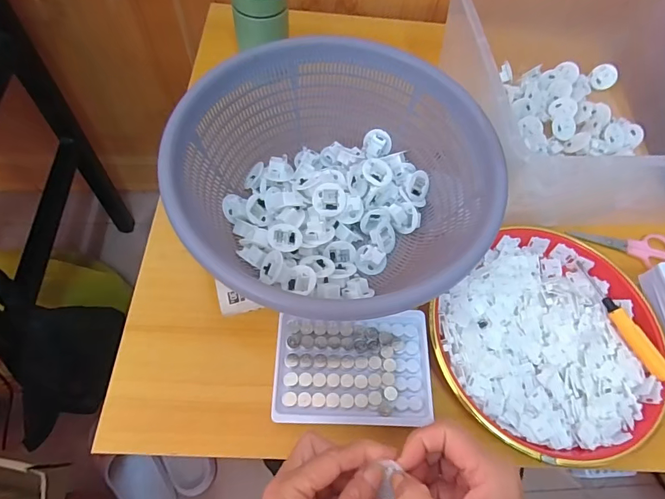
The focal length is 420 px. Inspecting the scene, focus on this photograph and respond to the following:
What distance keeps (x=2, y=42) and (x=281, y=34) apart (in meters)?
0.365

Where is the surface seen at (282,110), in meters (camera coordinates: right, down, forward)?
(-0.055, -0.153, 0.462)

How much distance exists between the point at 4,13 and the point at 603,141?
0.772 metres

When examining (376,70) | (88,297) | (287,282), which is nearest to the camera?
(287,282)

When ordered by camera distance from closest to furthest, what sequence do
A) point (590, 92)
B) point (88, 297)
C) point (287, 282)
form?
point (287, 282) < point (590, 92) < point (88, 297)

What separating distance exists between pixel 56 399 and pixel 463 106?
0.688 metres

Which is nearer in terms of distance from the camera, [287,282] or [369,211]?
[287,282]

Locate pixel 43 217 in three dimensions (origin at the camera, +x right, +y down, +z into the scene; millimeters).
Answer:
(-447, -49, 647)

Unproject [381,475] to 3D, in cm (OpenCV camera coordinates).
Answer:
(3.1, 14.5, 26.8)

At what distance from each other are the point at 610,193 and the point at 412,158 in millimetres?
241

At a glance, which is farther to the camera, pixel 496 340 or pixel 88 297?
pixel 88 297

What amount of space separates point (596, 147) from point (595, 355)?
0.265m

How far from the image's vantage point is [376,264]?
1.378 ft

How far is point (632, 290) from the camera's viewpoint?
1.367 ft

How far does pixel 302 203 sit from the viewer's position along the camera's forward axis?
415 mm

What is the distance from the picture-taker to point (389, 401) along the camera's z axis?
0.340 meters

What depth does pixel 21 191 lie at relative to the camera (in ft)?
3.373

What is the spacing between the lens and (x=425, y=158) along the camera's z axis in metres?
0.457

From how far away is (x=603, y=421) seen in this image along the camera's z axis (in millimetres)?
359

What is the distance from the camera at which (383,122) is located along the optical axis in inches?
18.56

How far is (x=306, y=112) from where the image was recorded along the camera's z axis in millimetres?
472

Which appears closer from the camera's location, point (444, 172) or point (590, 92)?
point (444, 172)

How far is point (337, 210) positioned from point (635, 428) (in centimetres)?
32.5
